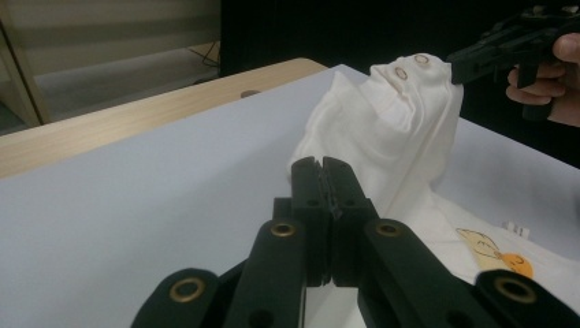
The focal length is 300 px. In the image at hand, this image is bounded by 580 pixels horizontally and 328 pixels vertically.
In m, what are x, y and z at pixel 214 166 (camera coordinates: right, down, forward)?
(-0.082, 0.002, 0.316)

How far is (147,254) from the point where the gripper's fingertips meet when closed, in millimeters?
178

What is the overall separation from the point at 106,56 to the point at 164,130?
4.133 feet

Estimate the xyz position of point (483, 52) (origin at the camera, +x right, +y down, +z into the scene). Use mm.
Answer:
(168, -98, 257)

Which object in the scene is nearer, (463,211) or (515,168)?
(463,211)

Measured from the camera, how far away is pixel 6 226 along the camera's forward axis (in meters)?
0.226

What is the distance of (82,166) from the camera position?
28.6cm

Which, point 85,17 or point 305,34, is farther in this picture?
point 85,17

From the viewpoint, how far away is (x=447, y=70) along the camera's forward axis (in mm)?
258

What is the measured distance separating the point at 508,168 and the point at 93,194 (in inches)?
20.84

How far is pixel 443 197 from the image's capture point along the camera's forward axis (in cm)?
35.2

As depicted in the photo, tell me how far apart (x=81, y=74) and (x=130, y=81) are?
9.95 inches

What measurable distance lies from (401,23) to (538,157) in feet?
1.634

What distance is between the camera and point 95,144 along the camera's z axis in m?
0.346

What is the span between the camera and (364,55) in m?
0.896

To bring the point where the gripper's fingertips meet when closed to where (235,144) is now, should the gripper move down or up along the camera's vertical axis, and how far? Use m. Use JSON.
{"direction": "up", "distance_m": 0.031}

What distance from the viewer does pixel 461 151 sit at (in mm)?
451

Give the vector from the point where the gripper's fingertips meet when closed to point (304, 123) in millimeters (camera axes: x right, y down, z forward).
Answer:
(10, -64, 304)

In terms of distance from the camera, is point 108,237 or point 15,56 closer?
point 108,237

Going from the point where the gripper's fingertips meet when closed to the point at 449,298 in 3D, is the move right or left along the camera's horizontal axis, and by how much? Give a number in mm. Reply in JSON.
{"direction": "right", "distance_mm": 18}

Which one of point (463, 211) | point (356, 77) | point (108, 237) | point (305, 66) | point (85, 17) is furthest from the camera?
point (85, 17)

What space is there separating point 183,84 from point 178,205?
5.616ft

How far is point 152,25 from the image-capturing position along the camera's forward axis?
140.7 cm

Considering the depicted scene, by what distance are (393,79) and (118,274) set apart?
0.250 meters

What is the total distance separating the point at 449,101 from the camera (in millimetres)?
254

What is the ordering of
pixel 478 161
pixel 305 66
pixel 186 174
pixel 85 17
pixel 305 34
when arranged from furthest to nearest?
1. pixel 85 17
2. pixel 305 34
3. pixel 305 66
4. pixel 478 161
5. pixel 186 174

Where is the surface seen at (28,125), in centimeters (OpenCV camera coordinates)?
(-112.3, -16.8, 125.8)
